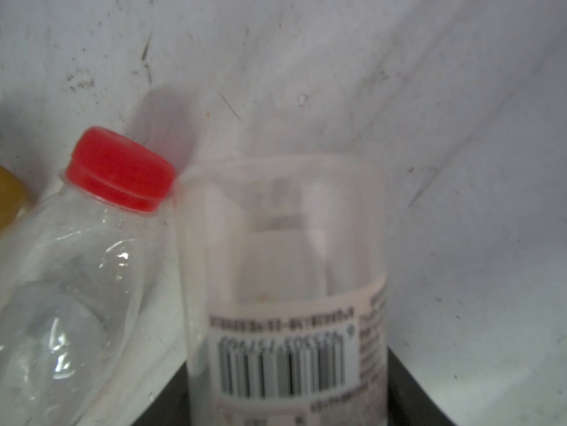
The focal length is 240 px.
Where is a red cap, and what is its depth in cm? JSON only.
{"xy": [115, 169], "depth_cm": 7.8}
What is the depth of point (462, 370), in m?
0.097
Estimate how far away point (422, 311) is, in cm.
9.7
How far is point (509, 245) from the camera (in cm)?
8.9
